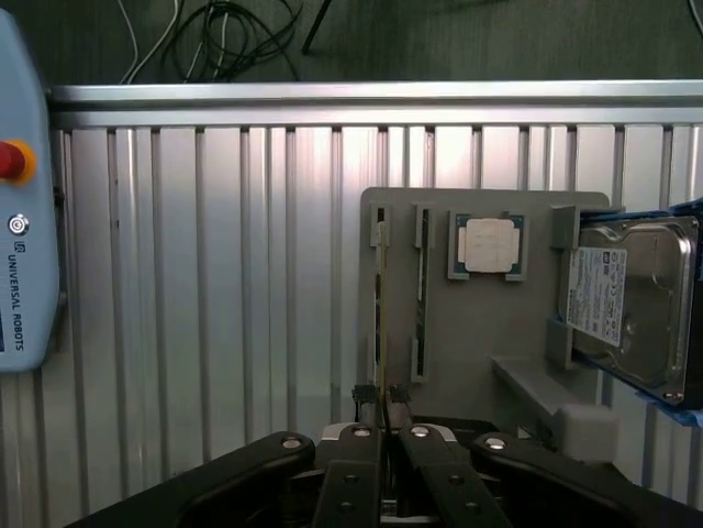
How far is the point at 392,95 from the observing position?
0.36 meters

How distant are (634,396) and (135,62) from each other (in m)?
1.39

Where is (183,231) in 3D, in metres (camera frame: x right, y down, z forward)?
(-0.147, -0.033, 0.382)

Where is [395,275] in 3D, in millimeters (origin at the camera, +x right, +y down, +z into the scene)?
(38, 5, 366)

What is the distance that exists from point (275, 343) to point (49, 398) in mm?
220

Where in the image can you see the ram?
[379, 331]

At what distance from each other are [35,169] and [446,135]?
0.34 m

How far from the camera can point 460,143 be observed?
1.201 ft

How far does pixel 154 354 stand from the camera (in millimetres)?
391

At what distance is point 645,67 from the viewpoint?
3.715 ft

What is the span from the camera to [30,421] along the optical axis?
0.40 m

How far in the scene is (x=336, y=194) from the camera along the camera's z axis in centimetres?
37.5

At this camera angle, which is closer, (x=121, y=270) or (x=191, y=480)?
(x=191, y=480)

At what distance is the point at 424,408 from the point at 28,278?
0.35 metres

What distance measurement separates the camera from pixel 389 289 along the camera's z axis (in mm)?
367

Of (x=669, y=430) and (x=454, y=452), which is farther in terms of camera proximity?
(x=669, y=430)

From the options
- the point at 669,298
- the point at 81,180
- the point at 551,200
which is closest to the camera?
the point at 669,298

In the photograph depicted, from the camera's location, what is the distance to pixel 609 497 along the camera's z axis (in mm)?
79
